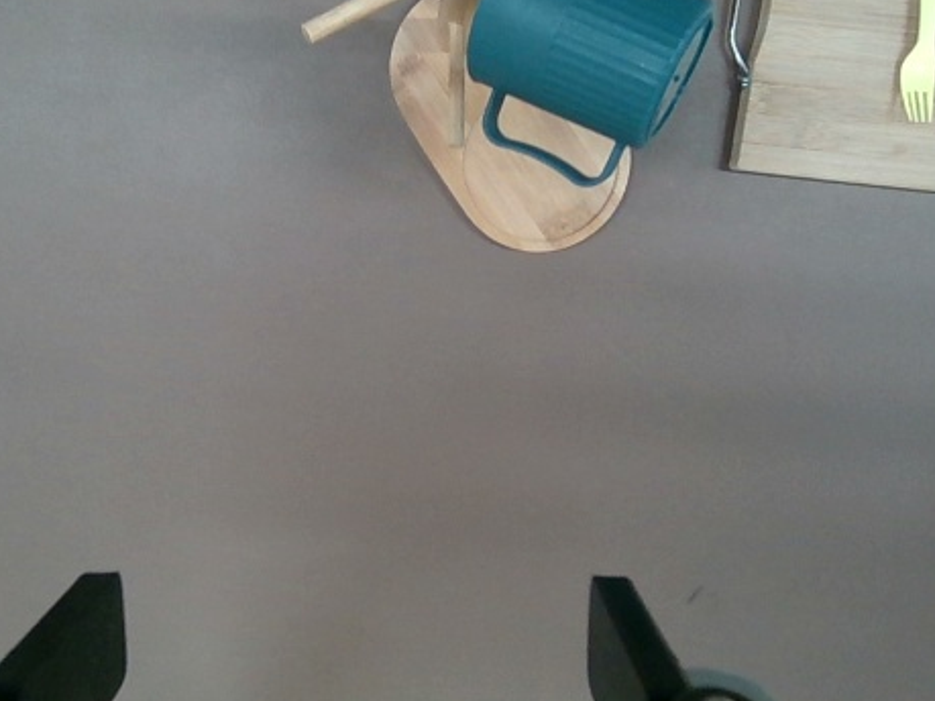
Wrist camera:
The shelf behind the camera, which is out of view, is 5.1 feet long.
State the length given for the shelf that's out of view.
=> 5.1 feet
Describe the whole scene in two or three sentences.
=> A teal mug hangs on its side from a wooden stand with a rounded base, near the top of a plain grey surface. At the top right, part of a yellow fork lies on a wooden board or tray with a metal handle. Two dark gripper fingers reach in from the bottom edge, and most of the surface between is empty.
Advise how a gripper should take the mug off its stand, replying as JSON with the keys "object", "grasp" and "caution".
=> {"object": "mug", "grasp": "Hold the handle or the outside of the body firmly, then slide the mug off the stand's peg", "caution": "Move slowly so the stand doesn't tip and the mug doesn't knock against the wood"}
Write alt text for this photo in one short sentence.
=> A teal mug on a wooden stand and a yellow fork on a wooden board, seen from above a grey surface.
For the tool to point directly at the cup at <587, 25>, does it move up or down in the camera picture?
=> up
